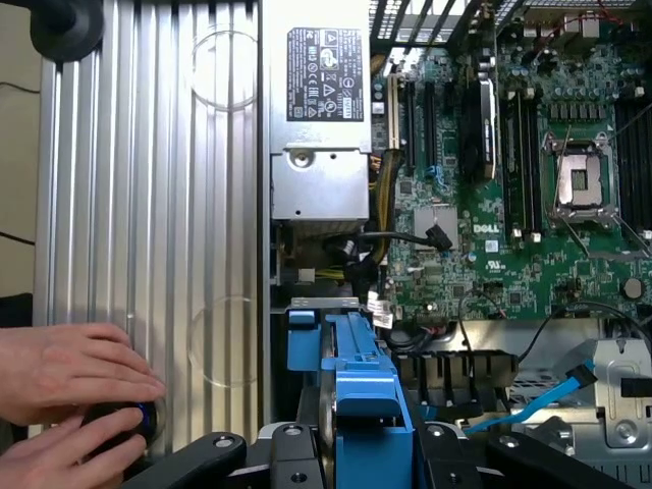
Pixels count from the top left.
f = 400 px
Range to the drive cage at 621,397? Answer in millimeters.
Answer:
323 millimeters
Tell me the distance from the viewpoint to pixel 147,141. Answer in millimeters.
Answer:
430 millimeters
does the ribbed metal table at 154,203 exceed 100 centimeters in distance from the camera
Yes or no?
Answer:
No
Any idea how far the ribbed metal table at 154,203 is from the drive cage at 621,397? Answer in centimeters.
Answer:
46.8 centimeters
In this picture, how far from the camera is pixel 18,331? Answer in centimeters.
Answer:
34.4 centimeters
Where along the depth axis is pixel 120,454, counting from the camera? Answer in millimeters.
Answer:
340 millimeters
